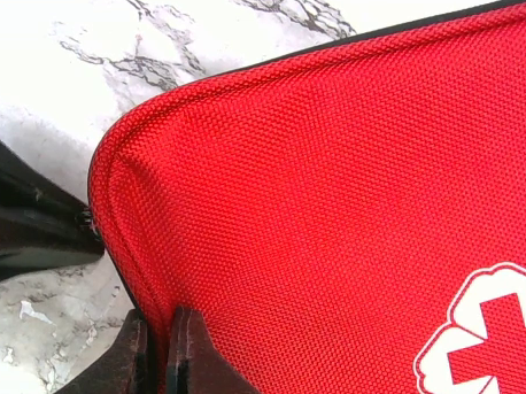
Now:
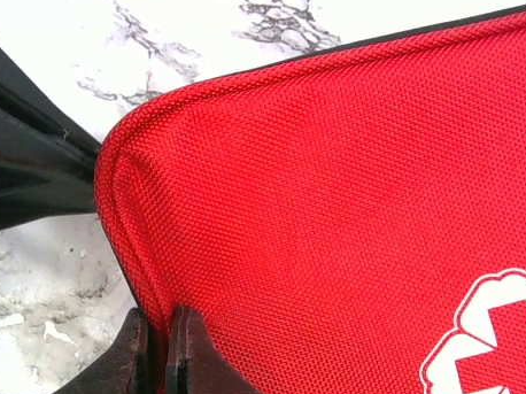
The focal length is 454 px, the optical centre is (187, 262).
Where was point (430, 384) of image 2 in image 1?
[422, 375]
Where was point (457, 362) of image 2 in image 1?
[449, 354]
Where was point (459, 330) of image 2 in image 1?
[452, 323]
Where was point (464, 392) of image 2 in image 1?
[455, 382]
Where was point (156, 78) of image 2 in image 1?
[146, 43]
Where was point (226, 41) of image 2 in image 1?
[222, 7]
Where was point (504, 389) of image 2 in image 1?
[492, 379]
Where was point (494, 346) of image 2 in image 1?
[484, 338]
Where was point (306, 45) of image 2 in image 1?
[305, 17]
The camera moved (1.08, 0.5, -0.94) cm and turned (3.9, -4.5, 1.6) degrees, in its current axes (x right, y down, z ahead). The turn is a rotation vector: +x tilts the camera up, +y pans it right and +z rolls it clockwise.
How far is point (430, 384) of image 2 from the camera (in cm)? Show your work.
Same point in image 1: (422, 375)
Lens distortion: small
Without the rotation = (422, 375) rotated by (-3.9, 4.5, -1.6) degrees = (478, 407)
Parallax in x = 478 - 430 = 48 px
Pixels from centre = 478 - 187 = 291 px
Depth = (focal length * move right - pixels from centre * move ahead) / parallax = (454 * 1.08 - 291 * (-0.94)) / 48 = (490.32 - (-273.54)) / 48 = 763.86 / 48 = 15.9 cm
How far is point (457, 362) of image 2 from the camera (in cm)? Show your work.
Same point in image 1: (449, 354)
Lens distortion: small
Without the rotation = (449, 354) rotated by (-3.9, 4.5, -1.6) degrees = (507, 384)
Parallax in x = 507 - 457 = 50 px
Pixels from centre = 507 - 187 = 320 px
Depth = (focal length * move right - pixels from centre * move ahead) / parallax = (454 * 1.08 - 320 * (-0.94)) / 50 = (490.32 - (-300.8)) / 50 = 791.12 / 50 = 15.8 cm
